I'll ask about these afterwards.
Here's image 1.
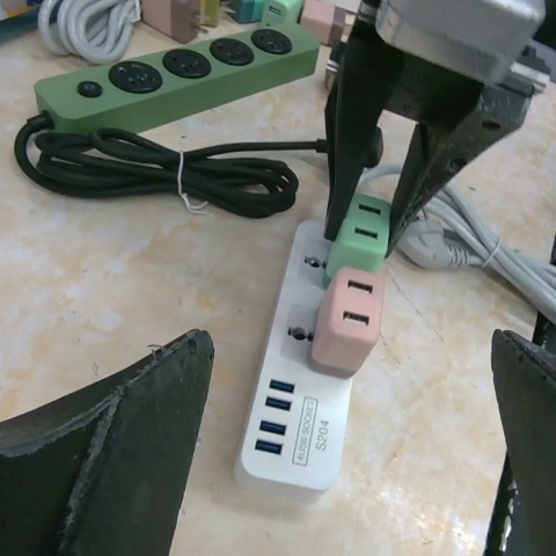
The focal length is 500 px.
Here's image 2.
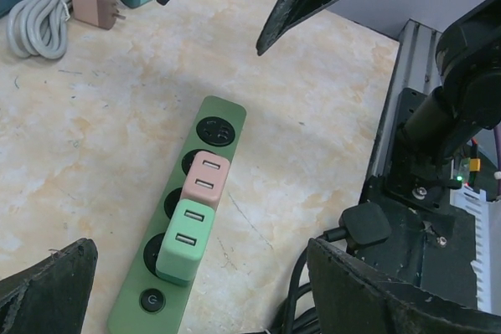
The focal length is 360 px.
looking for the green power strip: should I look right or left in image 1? Left
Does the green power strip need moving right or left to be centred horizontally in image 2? Right
